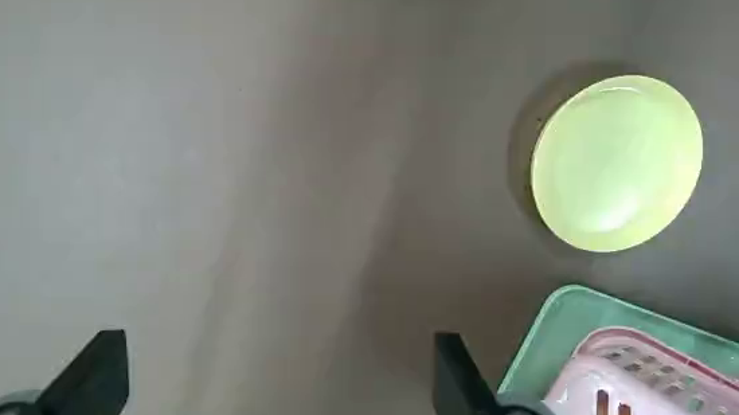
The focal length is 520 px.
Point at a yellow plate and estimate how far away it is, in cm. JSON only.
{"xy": [618, 156], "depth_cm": 54.3}
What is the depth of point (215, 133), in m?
0.499
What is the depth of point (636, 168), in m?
0.548
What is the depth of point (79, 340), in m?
0.533
